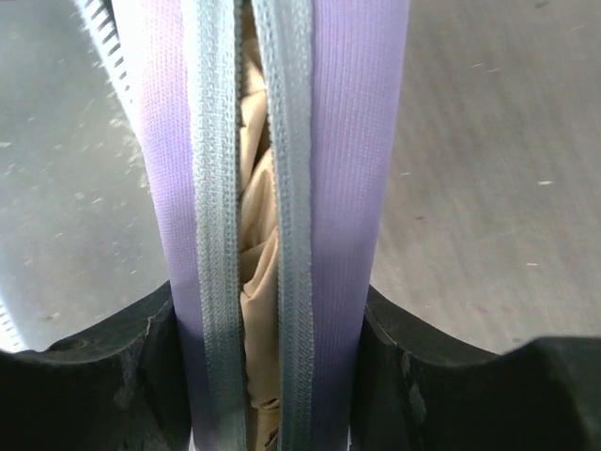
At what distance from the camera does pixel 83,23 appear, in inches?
~13.2 in
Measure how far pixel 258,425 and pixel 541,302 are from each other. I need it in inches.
~9.0 in
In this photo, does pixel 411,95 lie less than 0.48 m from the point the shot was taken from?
yes
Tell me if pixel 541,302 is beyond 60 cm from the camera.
no
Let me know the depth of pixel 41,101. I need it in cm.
~38.1 cm
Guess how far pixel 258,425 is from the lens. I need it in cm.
~8.6 cm
